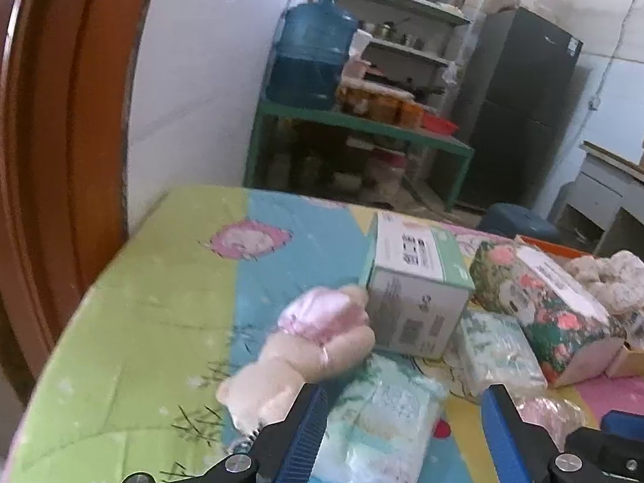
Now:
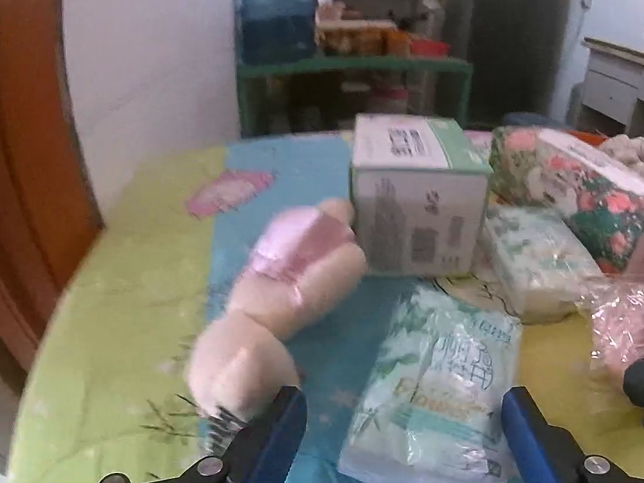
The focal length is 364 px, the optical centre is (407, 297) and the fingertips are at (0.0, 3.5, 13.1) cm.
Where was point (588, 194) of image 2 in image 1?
[544, 310]
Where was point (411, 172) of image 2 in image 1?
[415, 278]
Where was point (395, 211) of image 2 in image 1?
[397, 304]
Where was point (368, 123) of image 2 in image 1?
[387, 224]
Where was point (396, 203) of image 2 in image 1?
[399, 298]
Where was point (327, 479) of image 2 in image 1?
out of view
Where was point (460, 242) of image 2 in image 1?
[438, 334]
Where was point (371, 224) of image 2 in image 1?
[377, 309]
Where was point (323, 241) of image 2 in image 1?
[347, 320]
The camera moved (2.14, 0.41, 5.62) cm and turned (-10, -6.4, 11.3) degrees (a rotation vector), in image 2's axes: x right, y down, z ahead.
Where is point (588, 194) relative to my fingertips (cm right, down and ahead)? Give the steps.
In image 1: (544, 310)
Lens distortion: too large to triangulate
Depth ~ 19.8 cm
Right of the camera ~ 11.2 cm
Down from the camera ~ -6.3 cm
Offset = (right, down, depth) - fingertips = (11.2, -6.3, 19.8) - (0.0, 3.5, 13.1) = (11.2, -9.8, 6.7) cm
Would closing now pinch that exact spot? no
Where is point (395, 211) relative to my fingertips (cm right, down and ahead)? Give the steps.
In image 1: (397, 304)
Lens distortion: small
Corrected for the turn = (397, 304) rotated by (10, 6.4, -11.3) degrees = (433, 238)
Disparity in x = 433 - 395 = 38 px
Pixels from centre = 433 - 407 = 26 px
Depth = (focal length * move right - pixels from centre * move ahead) / disparity = (364 * 2.14 - 26 * 5.62) / 38 = (778.96 - 146.12) / 38 = 632.84 / 38 = 16.7 cm
Right of the camera = (x - centre x) * depth / focal length = (395 - 407) * 16.7 / 364 = -0.6 cm
Down from the camera = (y - centre y) * depth / focal length = (211 - 297) * 16.7 / 364 = -3.9 cm
Offset = (right, down, depth) - fingertips = (-0.6, -3.9, 16.7) - (0.0, 3.5, 13.1) = (-0.6, -7.4, 3.6) cm
Would closing now pinch that exact spot? no
